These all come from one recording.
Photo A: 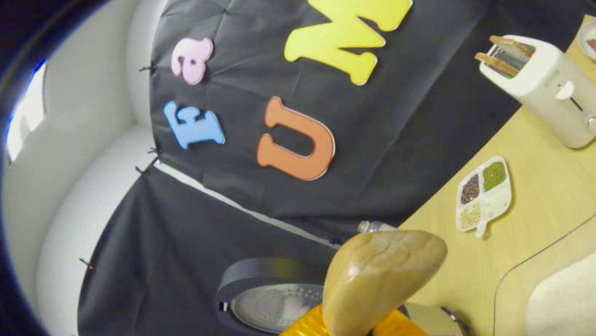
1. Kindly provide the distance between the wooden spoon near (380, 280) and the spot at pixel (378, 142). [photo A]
68.7 cm
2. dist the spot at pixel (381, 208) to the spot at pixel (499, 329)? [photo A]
66.9 cm
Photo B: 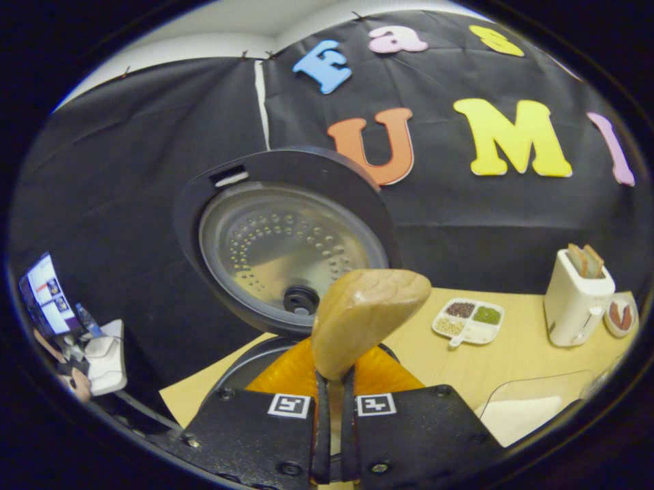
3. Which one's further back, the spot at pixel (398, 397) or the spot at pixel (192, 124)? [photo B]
The spot at pixel (192, 124)
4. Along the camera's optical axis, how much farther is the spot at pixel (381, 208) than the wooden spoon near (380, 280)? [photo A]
76.3 cm
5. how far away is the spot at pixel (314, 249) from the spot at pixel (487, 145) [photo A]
82.4 cm
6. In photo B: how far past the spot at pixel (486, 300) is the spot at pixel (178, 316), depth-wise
39.1 cm
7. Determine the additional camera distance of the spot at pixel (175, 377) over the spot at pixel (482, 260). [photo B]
18.0 cm
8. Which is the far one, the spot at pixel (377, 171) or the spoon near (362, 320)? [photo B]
The spot at pixel (377, 171)
